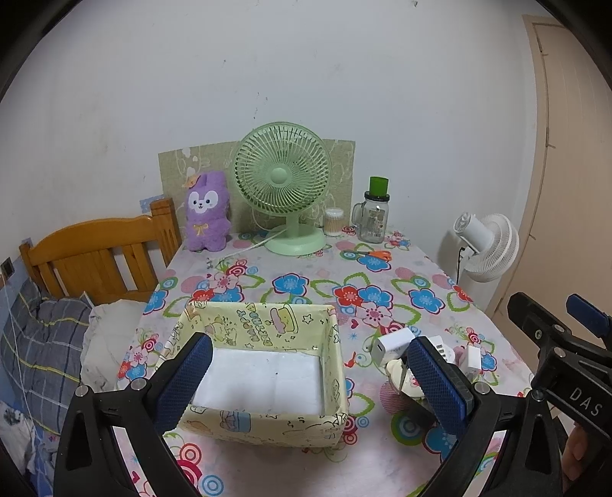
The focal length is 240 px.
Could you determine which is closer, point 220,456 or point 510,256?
point 220,456

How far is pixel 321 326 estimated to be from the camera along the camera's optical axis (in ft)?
0.97

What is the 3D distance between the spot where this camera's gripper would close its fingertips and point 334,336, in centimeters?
12.6

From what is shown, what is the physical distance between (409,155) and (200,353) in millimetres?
809

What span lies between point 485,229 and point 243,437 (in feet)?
3.01

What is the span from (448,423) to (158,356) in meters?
0.40

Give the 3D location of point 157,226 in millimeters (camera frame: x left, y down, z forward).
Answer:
(452, -123, 595)

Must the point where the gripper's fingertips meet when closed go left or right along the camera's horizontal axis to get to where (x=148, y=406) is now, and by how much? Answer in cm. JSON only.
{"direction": "left", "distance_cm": 5.3}

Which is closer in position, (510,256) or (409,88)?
(409,88)

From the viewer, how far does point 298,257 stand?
581mm

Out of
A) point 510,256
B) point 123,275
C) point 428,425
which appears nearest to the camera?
point 428,425

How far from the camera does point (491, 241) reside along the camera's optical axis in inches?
26.47

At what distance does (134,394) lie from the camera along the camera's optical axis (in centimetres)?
5.5

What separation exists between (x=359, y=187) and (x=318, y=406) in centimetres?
64.2

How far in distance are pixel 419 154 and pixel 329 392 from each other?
0.77 m

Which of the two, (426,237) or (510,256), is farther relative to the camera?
(426,237)

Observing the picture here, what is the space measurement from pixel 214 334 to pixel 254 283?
191mm

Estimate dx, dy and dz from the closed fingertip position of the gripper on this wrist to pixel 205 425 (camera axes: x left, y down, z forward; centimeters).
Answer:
(9.5, 11.3, 3.6)

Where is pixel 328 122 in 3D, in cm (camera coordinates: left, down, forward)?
(-5.9, -41.8, 58.5)

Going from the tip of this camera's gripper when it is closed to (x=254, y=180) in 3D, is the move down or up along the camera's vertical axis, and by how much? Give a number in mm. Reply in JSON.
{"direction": "up", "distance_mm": 217}

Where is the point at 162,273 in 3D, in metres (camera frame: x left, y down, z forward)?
(0.510, 0.023, 0.712)

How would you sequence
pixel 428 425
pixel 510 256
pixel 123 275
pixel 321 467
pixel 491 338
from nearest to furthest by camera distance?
1. pixel 321 467
2. pixel 428 425
3. pixel 491 338
4. pixel 510 256
5. pixel 123 275

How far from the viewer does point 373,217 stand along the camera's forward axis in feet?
2.04

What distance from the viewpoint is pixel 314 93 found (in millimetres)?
531

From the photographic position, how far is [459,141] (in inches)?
25.89

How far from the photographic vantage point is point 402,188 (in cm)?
73.2

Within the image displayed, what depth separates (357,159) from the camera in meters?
0.66
